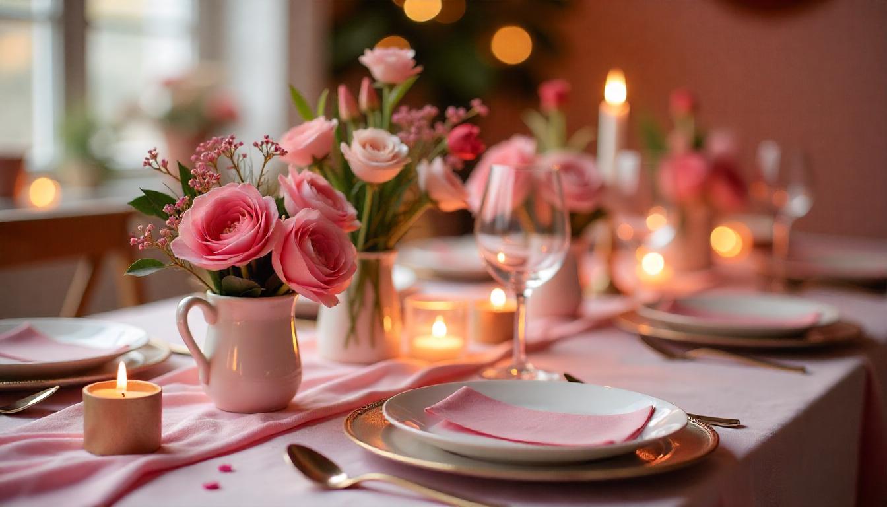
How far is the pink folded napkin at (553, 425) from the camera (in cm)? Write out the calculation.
Edges: (426, 407), (642, 430)
Actual size ≈ 19.2 cm
Size in the image = √((642 - 426)² + (430 - 407)²) = 217 px
Focal length ≈ 880 px
Depth = focal length × actual size / size in the image = 880 × 19.2 / 217 = 77.9 cm
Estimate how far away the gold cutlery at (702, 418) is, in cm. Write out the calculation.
Edges: (565, 379), (741, 426)
Actual size ≈ 18.0 cm
Size in the image = √((741 - 565)² + (426 - 379)²) = 182 px
Depth = focal length × actual size / size in the image = 880 × 18.0 / 182 = 87.0 cm
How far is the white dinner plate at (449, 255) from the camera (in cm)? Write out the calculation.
Edges: (396, 261), (480, 257)
Actual size ≈ 17.5 cm
Size in the image = √((480 - 396)² + (261 - 257)²) = 84 px
Depth = focal length × actual size / size in the image = 880 × 17.5 / 84 = 183.3 cm
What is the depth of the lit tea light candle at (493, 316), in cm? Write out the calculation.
Edges: (494, 288), (494, 345)
Actual size ≈ 8.1 cm
Size in the image = 345 - 288 = 57 px
Depth = focal length × actual size / size in the image = 880 × 8.1 / 57 = 125.1 cm
